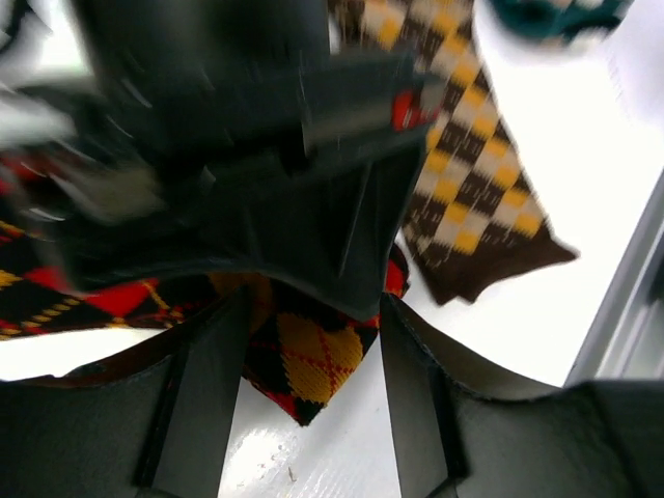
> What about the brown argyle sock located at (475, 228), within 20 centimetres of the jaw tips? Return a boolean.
True
